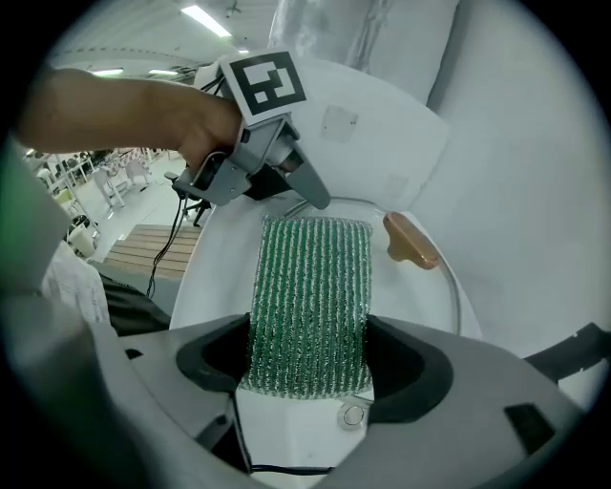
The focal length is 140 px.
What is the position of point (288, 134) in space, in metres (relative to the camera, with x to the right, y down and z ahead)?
(-0.018, -0.106, 0.118)

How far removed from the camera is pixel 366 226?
0.099 metres

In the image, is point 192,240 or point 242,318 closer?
point 242,318

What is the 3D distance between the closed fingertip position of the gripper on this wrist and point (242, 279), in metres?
0.080

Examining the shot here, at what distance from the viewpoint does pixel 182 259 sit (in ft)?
3.309

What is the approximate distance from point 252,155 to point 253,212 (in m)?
0.107

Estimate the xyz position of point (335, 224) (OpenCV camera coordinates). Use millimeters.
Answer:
(19, -14, 98)

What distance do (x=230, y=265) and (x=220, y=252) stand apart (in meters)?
0.022

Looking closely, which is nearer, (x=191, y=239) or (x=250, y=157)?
(x=250, y=157)

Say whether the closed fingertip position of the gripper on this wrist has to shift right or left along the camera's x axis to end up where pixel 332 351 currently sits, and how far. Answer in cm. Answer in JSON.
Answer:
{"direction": "right", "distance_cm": 2.1}

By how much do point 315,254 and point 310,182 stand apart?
10.4 cm

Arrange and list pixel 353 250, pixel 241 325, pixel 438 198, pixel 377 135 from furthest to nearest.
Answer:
pixel 438 198, pixel 377 135, pixel 353 250, pixel 241 325

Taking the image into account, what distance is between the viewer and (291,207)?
235mm

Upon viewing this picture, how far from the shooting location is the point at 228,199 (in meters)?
0.141

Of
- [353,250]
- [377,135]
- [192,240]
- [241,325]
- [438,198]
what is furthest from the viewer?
[192,240]

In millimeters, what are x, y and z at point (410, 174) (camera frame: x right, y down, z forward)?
(235, -161, 271)

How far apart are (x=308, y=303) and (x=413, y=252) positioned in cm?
11.0

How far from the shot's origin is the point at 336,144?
227mm

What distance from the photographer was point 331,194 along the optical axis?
301mm

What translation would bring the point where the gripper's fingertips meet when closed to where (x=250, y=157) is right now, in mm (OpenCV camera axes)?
(-43, -129, 3)

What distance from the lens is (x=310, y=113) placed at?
7.28 inches

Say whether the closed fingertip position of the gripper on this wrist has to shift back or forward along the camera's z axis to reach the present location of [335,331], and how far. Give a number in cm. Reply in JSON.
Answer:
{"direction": "back", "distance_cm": 3.5}

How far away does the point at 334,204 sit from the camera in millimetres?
259

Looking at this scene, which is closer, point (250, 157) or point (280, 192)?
point (250, 157)

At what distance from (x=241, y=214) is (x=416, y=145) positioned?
1.192ft

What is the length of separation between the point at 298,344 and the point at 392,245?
134 mm

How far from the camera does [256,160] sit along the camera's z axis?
114 millimetres
